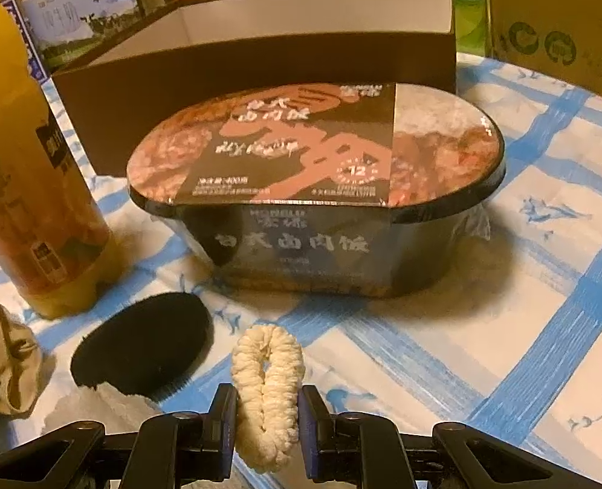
Prompt: Point to a sealed meal bowl. If it isn't there, say unknown.
Response: (323, 196)

Prompt: For the open brown box seen at (268, 45) and the surface at (281, 236), how much farther from the camera is the first? Answer in centimetres. If it isn't there, say unknown.
Response: 6.0 centimetres

